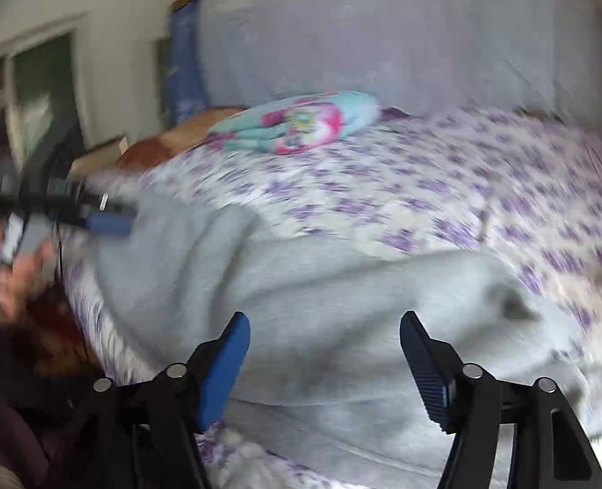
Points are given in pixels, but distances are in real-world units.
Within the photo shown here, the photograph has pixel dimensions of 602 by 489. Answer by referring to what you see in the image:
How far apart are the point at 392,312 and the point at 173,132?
1.011 meters

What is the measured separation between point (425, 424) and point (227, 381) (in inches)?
5.26

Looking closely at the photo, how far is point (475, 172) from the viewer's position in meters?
0.490

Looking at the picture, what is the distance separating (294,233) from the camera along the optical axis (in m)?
0.370

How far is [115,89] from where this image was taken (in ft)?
4.296

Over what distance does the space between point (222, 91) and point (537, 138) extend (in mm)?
1322

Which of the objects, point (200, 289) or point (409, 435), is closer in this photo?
point (409, 435)

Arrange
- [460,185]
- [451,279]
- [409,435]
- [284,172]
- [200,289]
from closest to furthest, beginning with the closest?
[409,435] < [451,279] < [200,289] < [460,185] < [284,172]

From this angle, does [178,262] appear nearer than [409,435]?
No

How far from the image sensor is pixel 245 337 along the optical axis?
0.352 ft

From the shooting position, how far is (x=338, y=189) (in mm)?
479

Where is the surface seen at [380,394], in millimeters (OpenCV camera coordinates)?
(44, 86, 137)

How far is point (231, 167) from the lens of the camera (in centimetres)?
65.1

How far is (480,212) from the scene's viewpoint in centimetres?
35.5

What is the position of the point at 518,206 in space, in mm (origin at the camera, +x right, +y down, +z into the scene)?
(357, -64, 349)

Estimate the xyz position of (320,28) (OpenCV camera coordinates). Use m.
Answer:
(0.053, -0.798, 0.793)

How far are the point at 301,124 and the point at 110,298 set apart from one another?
559mm

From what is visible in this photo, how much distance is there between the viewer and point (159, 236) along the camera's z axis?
0.320m

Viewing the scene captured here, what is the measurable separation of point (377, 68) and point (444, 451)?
100.9 centimetres

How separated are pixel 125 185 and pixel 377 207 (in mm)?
713

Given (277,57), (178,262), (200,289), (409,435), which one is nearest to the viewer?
(409,435)

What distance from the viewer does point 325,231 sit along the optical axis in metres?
0.365

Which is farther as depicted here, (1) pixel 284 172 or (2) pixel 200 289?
(1) pixel 284 172
